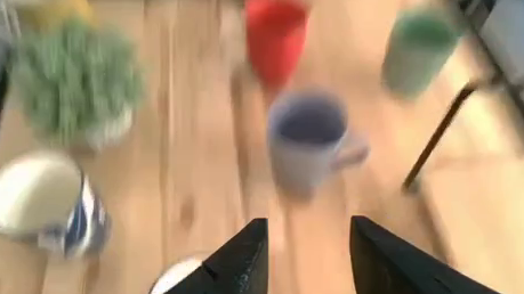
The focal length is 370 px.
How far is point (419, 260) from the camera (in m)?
0.076
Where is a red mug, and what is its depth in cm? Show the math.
Pixel: (276, 14)
Opposite edges: (247, 37), (305, 37)
Size in pixels = 305 - 247 = 58 px
True size ~ 7.6 cm
Distance from the camera = focal length * true size / size in pixels = 370 * 7.6 / 58 = 48.5 cm
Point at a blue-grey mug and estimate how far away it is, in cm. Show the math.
Pixel: (41, 202)
Opposite edges: (14, 161), (70, 256)
Size in pixels = sqrt((70 - 14)**2 + (256 - 161)**2) = 110 px
True size ~ 10.6 cm
Distance from the camera = focal length * true size / size in pixels = 370 * 10.6 / 110 = 35.7 cm
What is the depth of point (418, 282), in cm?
6.7
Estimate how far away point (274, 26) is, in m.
0.502
